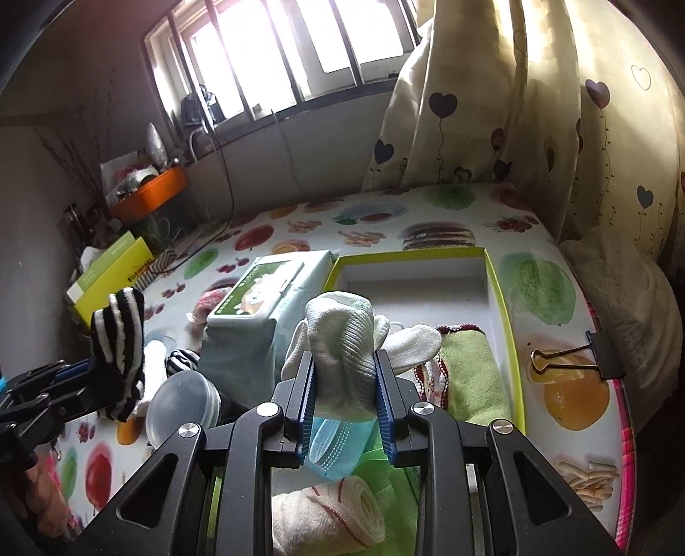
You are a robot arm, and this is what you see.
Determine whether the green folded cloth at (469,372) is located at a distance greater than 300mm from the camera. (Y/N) N
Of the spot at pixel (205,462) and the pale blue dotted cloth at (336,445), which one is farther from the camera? pale blue dotted cloth at (336,445)
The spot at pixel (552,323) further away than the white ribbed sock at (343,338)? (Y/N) Y
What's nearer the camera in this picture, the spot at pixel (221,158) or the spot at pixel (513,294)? spot at pixel (513,294)
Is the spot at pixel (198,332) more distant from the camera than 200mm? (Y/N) Y
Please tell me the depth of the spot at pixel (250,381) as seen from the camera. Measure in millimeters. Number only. 179
